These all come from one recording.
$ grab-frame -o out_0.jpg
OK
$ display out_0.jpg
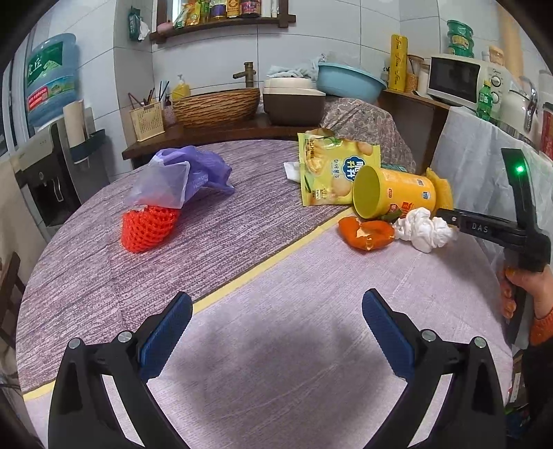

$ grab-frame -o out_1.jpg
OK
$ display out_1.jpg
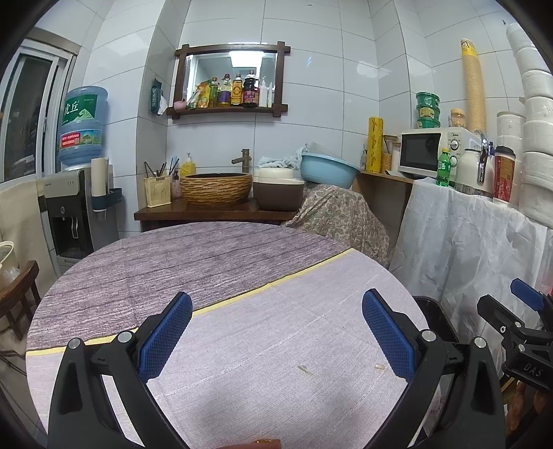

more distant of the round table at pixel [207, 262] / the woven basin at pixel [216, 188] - The woven basin
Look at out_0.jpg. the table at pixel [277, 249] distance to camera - 23 centimeters
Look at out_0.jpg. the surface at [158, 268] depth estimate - 21 centimeters
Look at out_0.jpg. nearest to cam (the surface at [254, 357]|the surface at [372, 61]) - The surface at [254, 357]
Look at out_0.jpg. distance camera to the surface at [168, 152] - 19 centimeters
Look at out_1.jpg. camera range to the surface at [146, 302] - 30 centimeters
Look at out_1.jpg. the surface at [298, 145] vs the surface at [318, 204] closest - The surface at [318, 204]
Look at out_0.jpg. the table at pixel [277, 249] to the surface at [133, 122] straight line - 91 centimeters
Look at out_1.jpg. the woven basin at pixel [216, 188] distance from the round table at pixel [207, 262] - 54 centimeters
